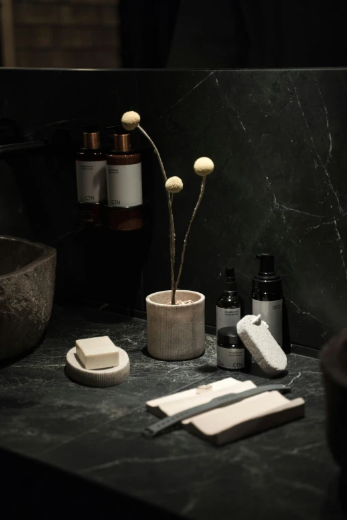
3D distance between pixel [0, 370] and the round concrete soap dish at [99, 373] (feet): 0.6
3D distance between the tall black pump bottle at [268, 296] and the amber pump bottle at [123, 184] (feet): 1.0
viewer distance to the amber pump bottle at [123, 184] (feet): 6.0
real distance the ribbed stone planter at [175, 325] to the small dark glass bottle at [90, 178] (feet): 1.0
